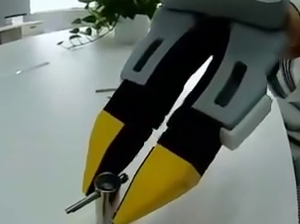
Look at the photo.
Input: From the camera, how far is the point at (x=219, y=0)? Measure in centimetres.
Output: 9.5
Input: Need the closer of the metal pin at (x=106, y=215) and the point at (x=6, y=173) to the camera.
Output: metal pin at (x=106, y=215)
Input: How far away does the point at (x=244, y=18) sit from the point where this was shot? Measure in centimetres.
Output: 9.7
